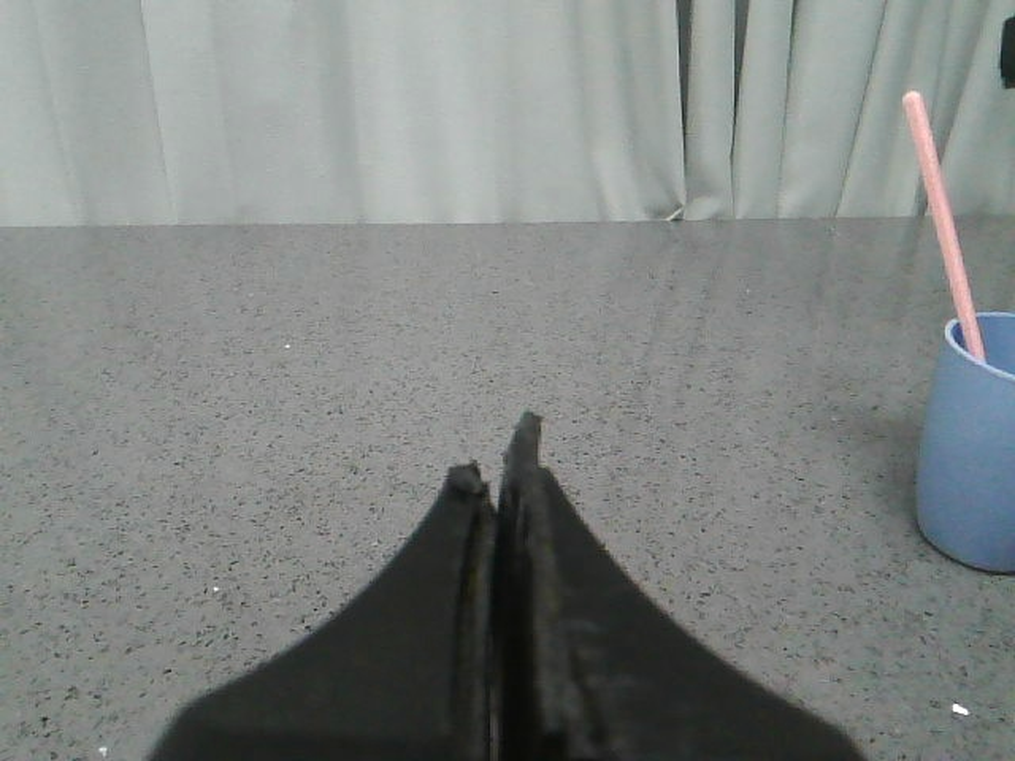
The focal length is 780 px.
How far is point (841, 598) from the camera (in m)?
0.350
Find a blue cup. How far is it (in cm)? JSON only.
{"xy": [968, 447], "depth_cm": 34.7}
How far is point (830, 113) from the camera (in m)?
0.812
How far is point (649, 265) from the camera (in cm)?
72.0
